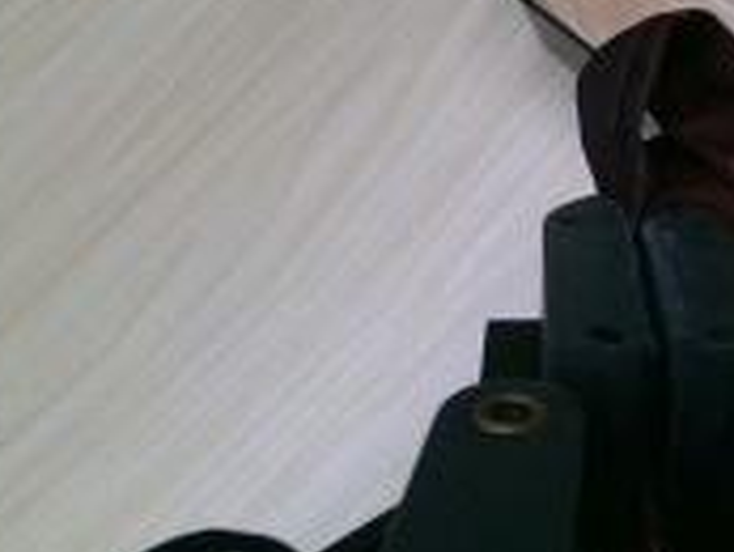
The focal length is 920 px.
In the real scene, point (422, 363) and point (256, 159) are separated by 96 millimetres, point to point.
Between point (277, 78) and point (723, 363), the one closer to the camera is point (723, 363).
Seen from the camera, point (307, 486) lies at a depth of 277 millimetres.
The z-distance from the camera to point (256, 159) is 323 millimetres.
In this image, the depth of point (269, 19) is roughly 340 millimetres.
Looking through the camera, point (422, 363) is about 274 millimetres away.
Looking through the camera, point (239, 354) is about 301 millimetres away.
